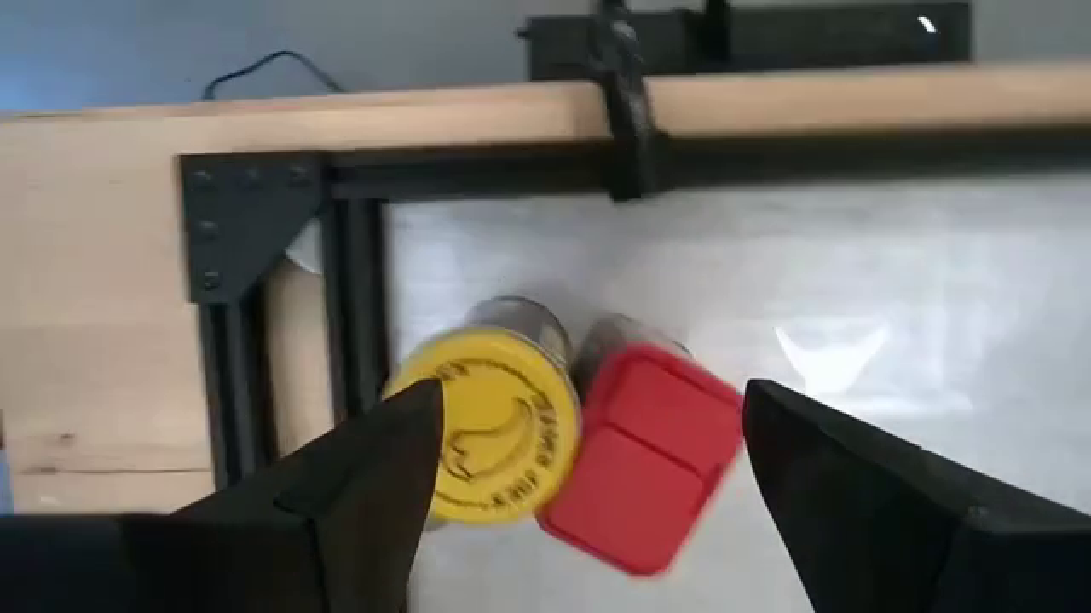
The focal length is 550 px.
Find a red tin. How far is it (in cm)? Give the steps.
Pixel: (640, 458)
Edge pixels: (595, 557), (693, 361)
Apparent size = √((693 − 595)² + (557 − 361)²) = 219 px
Physical size ≈ 6.7 cm
Distance = focal length × physical size ÷ apparent size = 550 × 6.7 ÷ 219 = 16.8 cm
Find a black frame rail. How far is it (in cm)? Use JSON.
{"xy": [360, 324], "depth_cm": 23.5}
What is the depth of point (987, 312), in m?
0.236
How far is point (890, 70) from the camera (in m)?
0.222
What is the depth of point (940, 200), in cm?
23.2
